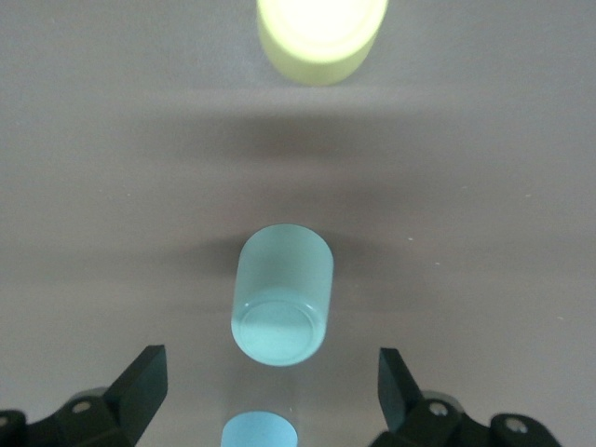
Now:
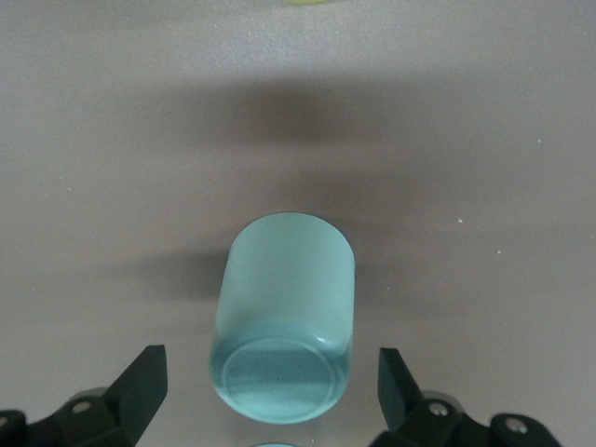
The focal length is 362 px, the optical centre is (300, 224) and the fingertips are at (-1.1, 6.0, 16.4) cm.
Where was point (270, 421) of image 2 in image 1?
[269, 362]
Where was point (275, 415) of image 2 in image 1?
[272, 358]
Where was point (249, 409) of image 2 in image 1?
[254, 351]
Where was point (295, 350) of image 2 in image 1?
[291, 310]
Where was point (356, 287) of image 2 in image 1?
[333, 286]
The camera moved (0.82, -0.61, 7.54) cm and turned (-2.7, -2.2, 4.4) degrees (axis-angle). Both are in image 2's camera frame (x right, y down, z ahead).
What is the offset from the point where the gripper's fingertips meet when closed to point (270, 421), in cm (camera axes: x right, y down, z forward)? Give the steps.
Same point in image 1: (269, 362)
Lens distortion: small
With the camera's turn undone = (269, 362) rotated by (2.7, 2.2, -4.4) degrees = (293, 344)
Parallax in y = 344 - 421 = -77 px
Pixels from centre = 344 - 224 = 120 px
Depth = (focal length * move down - pixels from centre * move ahead) / parallax = (362 * (-0.61) - 120 * 7.54) / (-77) = (-220.82 - 904.8) / (-77) = -1125.62 / (-77) = 14.6 cm
Right of the camera = (x - centre x) * depth / focal length = (270 - 300) * 14.6 / 362 = -1.2 cm
Down from the camera = (y - centre y) * depth / focal length = (421 - 224) * 14.6 / 362 = 7.9 cm
From the fingertips = (right, down, depth) - fingertips = (-1.2, 7.9, 14.6) - (-1.1, 6.0, 16.4) = (-0.1, 1.9, -1.8) cm
Would closing now pinch that exact spot? no
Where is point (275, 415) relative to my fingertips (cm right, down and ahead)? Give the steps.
Same point in image 1: (272, 358)
Lens distortion: small
With the camera's turn undone = (272, 358) rotated by (2.7, 2.2, -4.4) degrees = (296, 340)
Parallax in y = 340 - 415 = -75 px
Pixels from centre = 340 - 224 = 116 px
Depth = (focal length * move down - pixels from centre * move ahead) / parallax = (362 * (-0.61) - 116 * 7.54) / (-75) = (-220.82 - 874.64) / (-75) = -1095.46 / (-75) = 14.6 cm
Right of the camera = (x - centre x) * depth / focal length = (275 - 300) * 14.6 / 362 = -1.0 cm
Down from the camera = (y - centre y) * depth / focal length = (415 - 224) * 14.6 / 362 = 7.7 cm
From the fingertips = (right, down, depth) - fingertips = (-1.0, 7.7, 14.6) - (-1.1, 6.0, 16.4) = (0.1, 1.7, -1.8) cm
Would closing now pinch that exact spot? maybe
